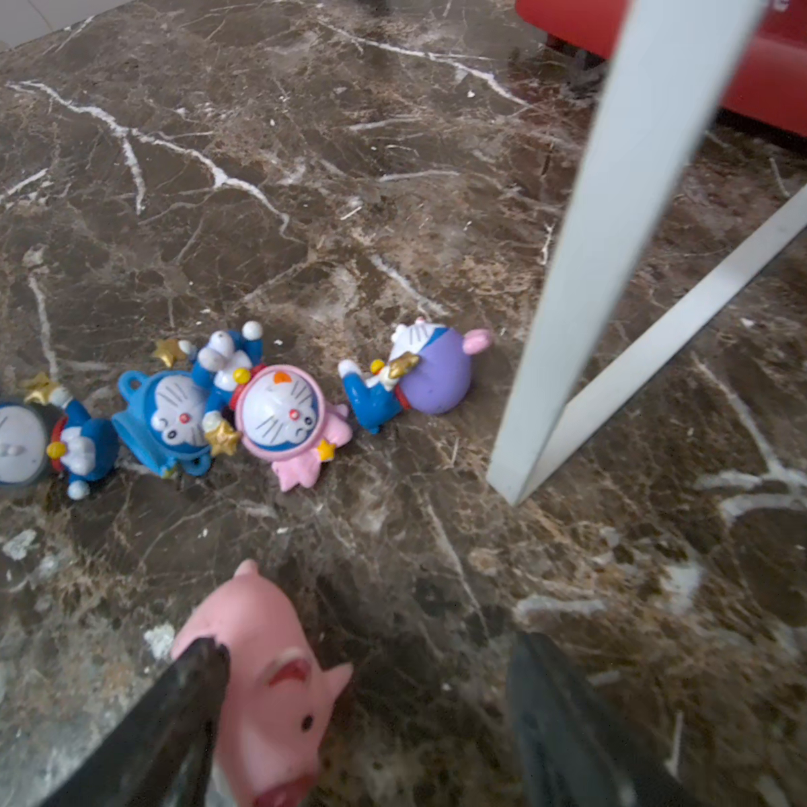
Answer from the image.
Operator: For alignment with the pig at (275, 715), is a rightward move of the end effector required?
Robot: no
